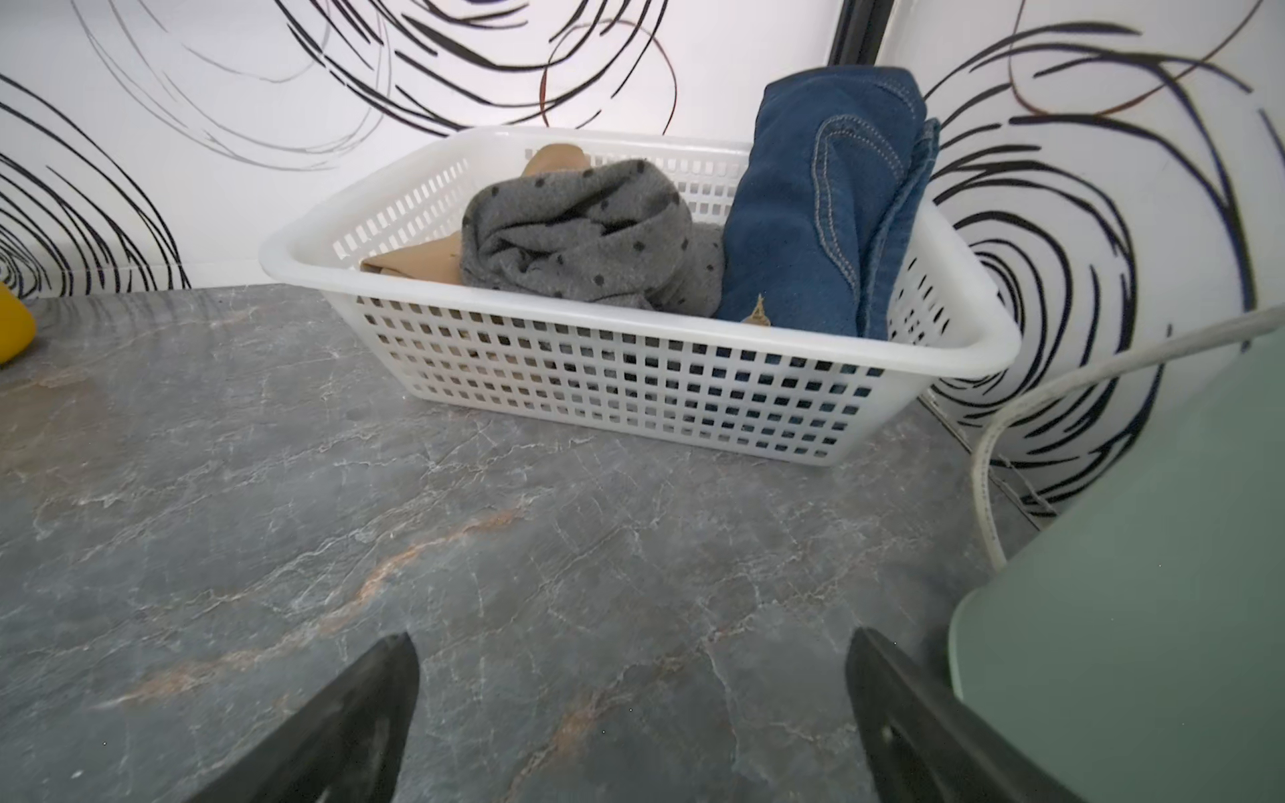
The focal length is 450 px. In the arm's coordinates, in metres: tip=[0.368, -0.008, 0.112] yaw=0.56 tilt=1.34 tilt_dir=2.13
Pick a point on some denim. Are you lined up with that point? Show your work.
Denim: at (818, 227)
Going straight down, the gripper lands at: (627, 788)
Gap right in the picture ≈ 0.094 m
Gap up in the picture ≈ 0.189 m
Picture right, in the arm's axes = (cos(yaw), sin(yaw)) = (cos(0.56), sin(0.56)) = (0.847, 0.531)
Picture up, in the arm's axes = (-sin(yaw), cos(yaw)) = (-0.531, 0.847)
Move = gap right × picture right + gap up × picture up = 0.094 × (0.847, 0.531) + 0.189 × (-0.531, 0.847) = (-0.021, 0.210) m
Goal = tip + move = (0.368, -0.008) + (-0.021, 0.210) = (0.347, 0.202) m
Length of the move = √((-0.021)² + 0.210²) = 0.211 m
Lined up (within 0.02 m)? 0.211 ≥ 0.02, so no
